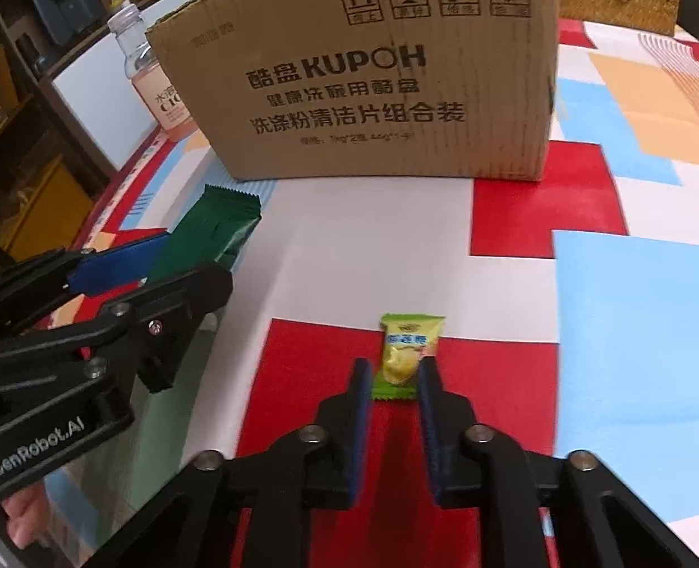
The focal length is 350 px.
Input: Give me the depth of the spot at 243,354. Give it in m. Just the number.
Output: 0.188
Input: Give me the depth of the spot at 361,118. Give it in m. Just the number.
Output: 0.179
Input: Give me the depth of the spot at 274,424. Give it in m. Just the number.
Output: 0.162
Input: Give me the depth of the spot at 525,130. Give it in m. Just the number.
Output: 0.150
Input: Give me the depth of the spot at 234,301. Give it in m. Just the number.
Output: 0.209
Input: Give me the depth of the spot at 575,356. Give it in m. Just the number.
Output: 0.131
Input: Let me know the depth of the spot at 588,458. Give it in m. Just the number.
Output: 0.060
